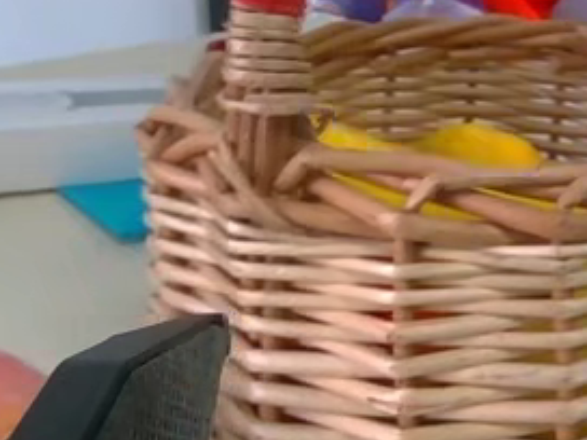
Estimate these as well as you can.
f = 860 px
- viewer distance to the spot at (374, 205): 155 mm
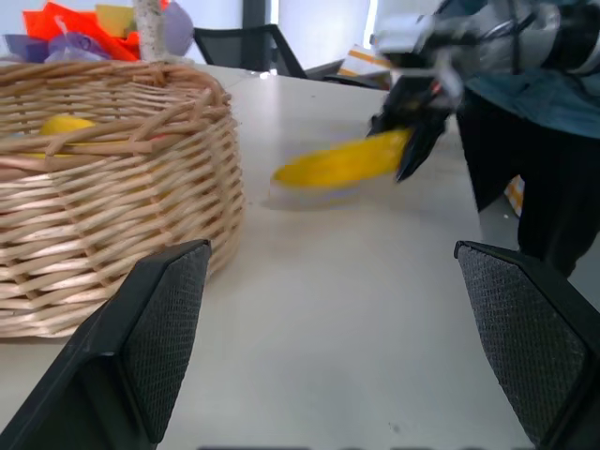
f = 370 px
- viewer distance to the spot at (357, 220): 312 mm
